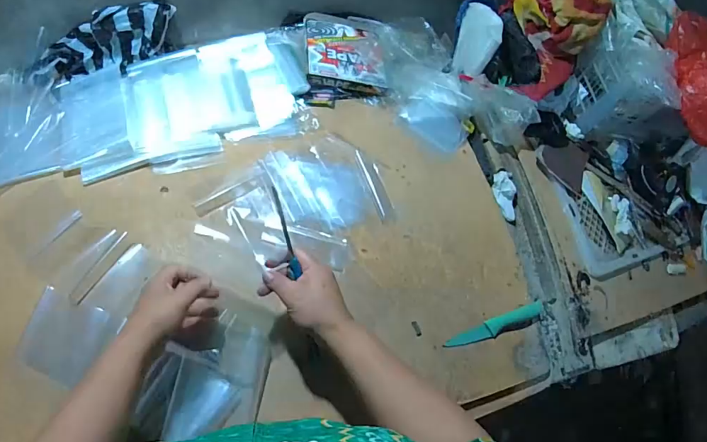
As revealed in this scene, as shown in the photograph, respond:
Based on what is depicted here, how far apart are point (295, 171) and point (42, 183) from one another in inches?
15.11

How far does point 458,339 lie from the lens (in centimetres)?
57.9

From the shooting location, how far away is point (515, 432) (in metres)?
1.35

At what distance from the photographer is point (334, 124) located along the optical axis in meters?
0.70

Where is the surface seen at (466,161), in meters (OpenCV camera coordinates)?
(0.200, -0.103, 0.736)

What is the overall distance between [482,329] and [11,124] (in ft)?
2.64

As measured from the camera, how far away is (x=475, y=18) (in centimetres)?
72.8

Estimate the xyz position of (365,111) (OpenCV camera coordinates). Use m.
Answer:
(0.026, -0.183, 0.727)

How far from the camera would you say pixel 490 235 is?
683 mm

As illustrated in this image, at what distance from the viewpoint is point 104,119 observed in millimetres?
591

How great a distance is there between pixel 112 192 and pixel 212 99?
20.5 centimetres

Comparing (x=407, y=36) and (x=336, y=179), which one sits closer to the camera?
(x=336, y=179)

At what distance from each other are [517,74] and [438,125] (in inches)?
8.99

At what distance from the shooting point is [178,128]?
0.60m

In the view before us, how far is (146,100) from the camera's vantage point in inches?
23.95

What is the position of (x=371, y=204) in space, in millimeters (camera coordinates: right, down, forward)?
(26, -23, 639)

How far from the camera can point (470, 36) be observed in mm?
732

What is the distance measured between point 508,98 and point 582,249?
0.940ft

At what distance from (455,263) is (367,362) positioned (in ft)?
0.91
